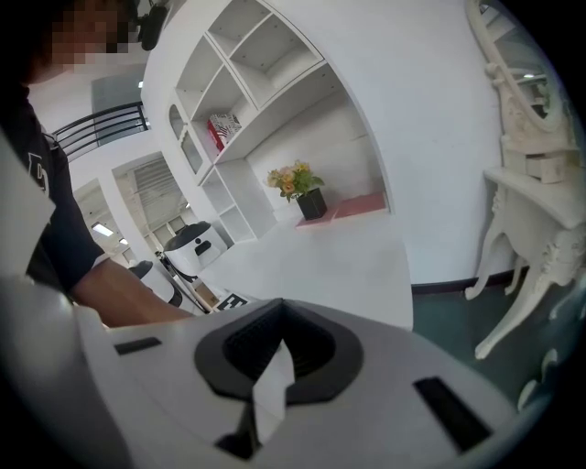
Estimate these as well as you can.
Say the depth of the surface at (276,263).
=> about 0.487 m
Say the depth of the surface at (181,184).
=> about 1.497 m
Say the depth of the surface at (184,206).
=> about 5.102 m
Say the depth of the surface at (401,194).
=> about 0.491 m
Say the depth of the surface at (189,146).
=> about 0.698 m
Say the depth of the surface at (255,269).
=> about 0.512 m
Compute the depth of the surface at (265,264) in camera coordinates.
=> about 0.514 m
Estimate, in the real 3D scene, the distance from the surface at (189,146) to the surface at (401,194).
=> about 1.209 m
